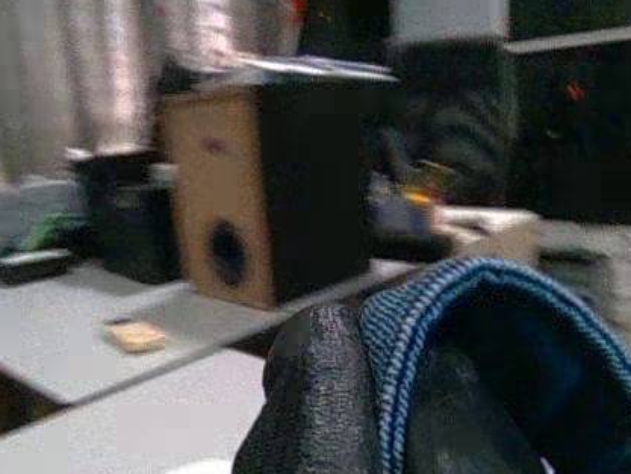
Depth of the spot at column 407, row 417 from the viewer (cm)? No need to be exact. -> 6 centimetres
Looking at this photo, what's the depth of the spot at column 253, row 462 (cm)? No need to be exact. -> 6 centimetres
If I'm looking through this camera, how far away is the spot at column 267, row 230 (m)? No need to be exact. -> 0.90 metres
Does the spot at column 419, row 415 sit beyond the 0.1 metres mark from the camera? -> no
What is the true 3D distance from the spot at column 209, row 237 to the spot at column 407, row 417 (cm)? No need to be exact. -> 95 centimetres
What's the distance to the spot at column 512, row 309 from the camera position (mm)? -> 79 millimetres
